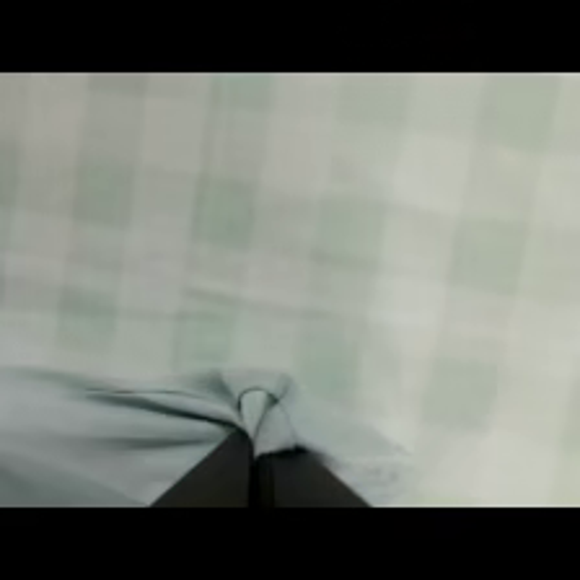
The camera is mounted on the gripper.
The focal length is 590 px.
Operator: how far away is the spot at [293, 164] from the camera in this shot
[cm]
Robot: ~36cm
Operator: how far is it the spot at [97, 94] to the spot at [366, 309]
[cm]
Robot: ~21cm
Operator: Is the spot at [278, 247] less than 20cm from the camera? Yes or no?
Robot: no
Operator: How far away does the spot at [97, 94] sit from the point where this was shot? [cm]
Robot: ~37cm
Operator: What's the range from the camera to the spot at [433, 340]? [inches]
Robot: ~14in
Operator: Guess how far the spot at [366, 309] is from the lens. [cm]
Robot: ~36cm
